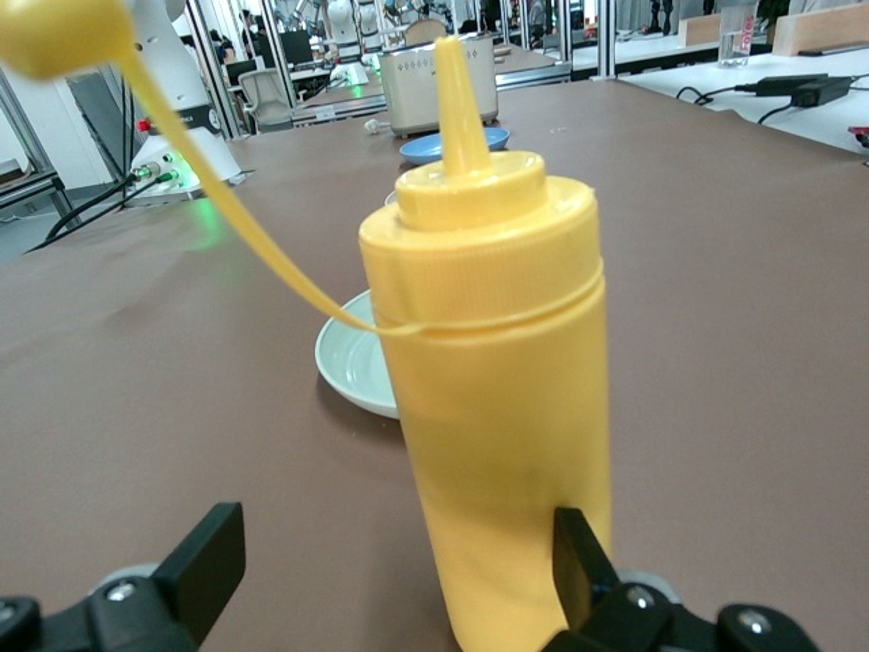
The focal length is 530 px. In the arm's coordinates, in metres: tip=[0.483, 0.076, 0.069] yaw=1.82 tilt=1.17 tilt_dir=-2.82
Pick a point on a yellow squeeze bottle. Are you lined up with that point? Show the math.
Yellow squeeze bottle: pixel (484, 254)
Spot straight below the gripper: below the picture
Offset right in the picture ≈ 0.036 m
Offset up in the picture ≈ -0.014 m (measured parallel to the ground, though from here the point appears above the landing spot)
Picture right, in the arm's axes = (cos(yaw), sin(yaw)) = (cos(1.82), sin(1.82)) = (-0.247, 0.969)
Picture up, in the arm's axes = (-sin(yaw), cos(yaw)) = (-0.969, -0.247)
Move = offset right * picture right + offset up * picture up = 0.036 * (-0.247, 0.969) + (-0.014) * (-0.969, -0.247) = (0.005, 0.038) m
New position = tip + move = (0.483, 0.076) + (0.005, 0.038) = (0.488, 0.114) m
Distance to move = sqrt(0.005^2 + 0.038^2) = 0.038 m
Lined up (within 0.02 m)? 0.038 >= 0.02, so no
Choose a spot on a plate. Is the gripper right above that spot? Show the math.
Plate: pixel (348, 353)
Spot straight below the gripper: below the picture
Offset right in the picture ≈ -0.064 m
Offset up in the picture ≈ 0.214 m
Picture right, in the arm's axes = (cos(yaw), sin(yaw)) = (cos(1.82), sin(1.82)) = (-0.247, 0.969)
Picture up, in the arm's axes = (-sin(yaw), cos(yaw)) = (-0.969, -0.247)
Move = offset right * picture right + offset up * picture up = -0.064 * (-0.247, 0.969) + 0.214 * (-0.969, -0.247) = (-0.192, -0.115) m
New position = tip + move = (0.483, 0.076) + (-0.192, -0.115) = (0.291, -0.039) m
Distance to move = sqrt((-0.192)^2 + (-0.115)^2) = 0.224 m
Lined up (within 0.02 m)? 0.224 >= 0.02, so no
